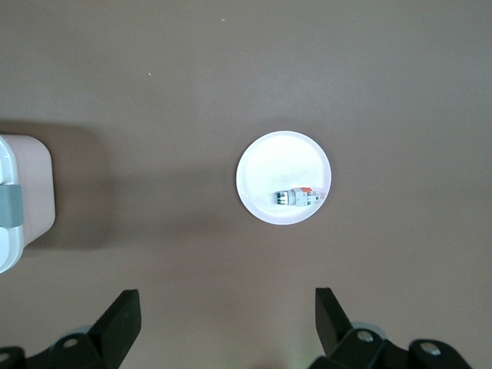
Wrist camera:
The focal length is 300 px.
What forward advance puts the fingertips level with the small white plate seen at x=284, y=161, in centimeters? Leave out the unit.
43.2

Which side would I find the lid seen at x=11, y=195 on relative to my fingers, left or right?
left

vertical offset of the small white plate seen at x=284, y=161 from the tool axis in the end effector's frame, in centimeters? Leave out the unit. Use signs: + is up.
5.9

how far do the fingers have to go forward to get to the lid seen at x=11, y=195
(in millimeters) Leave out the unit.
276

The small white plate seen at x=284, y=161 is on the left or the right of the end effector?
right

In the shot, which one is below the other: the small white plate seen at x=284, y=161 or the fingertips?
the fingertips

